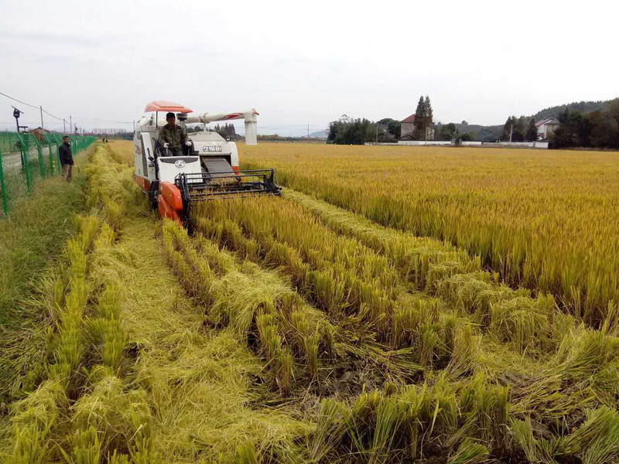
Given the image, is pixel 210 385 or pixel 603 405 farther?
pixel 210 385

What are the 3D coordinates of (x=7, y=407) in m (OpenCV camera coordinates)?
(-1.75, 1.02, 2.19)

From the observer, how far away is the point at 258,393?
241cm

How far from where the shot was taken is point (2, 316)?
3223mm

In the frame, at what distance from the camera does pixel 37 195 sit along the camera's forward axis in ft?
28.5

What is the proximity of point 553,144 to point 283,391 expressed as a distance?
65260 mm

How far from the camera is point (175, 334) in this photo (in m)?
2.97

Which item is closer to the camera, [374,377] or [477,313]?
[374,377]

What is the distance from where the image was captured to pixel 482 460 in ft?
5.76

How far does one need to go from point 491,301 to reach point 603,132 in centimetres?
6219

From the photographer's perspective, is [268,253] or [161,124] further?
[161,124]

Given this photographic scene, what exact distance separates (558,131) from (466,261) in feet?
207

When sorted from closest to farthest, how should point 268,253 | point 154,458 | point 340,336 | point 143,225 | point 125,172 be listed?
point 154,458
point 340,336
point 268,253
point 143,225
point 125,172

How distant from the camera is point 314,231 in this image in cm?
491

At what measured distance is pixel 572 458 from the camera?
5.84ft

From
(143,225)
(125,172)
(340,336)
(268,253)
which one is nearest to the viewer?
(340,336)

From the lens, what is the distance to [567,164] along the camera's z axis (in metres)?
17.5

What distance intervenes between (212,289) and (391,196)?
4.40 meters

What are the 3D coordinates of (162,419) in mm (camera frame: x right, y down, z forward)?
(-830, 1056, 2125)

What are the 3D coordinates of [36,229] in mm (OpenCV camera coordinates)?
(-4267, -42, 5906)

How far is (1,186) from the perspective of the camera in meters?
7.23

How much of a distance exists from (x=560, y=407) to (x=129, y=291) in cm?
362

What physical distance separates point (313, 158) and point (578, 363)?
722 inches
